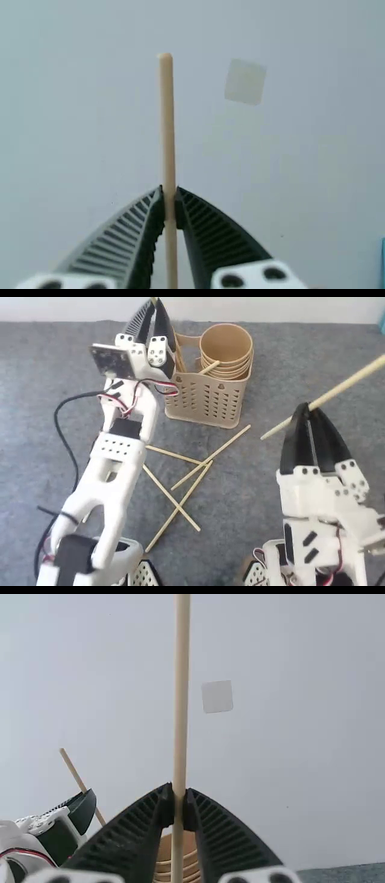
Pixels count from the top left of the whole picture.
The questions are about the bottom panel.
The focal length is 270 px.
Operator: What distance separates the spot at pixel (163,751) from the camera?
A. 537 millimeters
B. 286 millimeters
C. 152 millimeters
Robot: A
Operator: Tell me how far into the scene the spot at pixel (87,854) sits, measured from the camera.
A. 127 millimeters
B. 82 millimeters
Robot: B
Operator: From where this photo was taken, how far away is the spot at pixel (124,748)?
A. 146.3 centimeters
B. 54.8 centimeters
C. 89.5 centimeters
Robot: B
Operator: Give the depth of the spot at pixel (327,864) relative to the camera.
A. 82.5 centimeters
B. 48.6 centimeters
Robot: B
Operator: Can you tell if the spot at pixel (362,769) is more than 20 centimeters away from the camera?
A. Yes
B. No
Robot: A
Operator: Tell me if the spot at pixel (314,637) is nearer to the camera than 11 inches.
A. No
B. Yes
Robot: A
